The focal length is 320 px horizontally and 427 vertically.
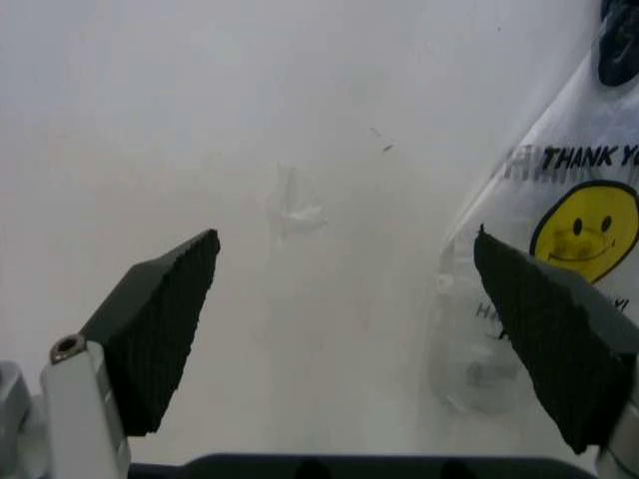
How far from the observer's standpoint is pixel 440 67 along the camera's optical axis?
1.163ft

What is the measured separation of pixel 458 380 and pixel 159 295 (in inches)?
16.78

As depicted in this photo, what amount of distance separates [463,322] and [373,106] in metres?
0.23

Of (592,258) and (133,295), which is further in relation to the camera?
(592,258)

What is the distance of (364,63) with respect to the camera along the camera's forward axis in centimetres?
35.2

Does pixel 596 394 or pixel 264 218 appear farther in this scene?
pixel 264 218

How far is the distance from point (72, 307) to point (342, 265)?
0.36m

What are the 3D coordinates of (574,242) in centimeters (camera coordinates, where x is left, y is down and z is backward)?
(-30.5, 0.2, -37.9)

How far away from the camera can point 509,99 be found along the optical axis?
365mm

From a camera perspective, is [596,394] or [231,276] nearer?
[596,394]

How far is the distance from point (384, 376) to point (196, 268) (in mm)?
398

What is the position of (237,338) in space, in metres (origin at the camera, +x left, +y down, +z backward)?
(0.110, 0.100, -0.438)

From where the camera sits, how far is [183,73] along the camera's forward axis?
13.79 inches

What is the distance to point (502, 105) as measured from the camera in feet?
1.20

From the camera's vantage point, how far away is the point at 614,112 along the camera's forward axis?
35.2cm

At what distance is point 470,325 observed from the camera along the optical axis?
40.4 centimetres

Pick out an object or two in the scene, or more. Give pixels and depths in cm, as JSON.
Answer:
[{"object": "bag", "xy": [585, 226], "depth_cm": 37.5}]

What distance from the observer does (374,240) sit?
406mm
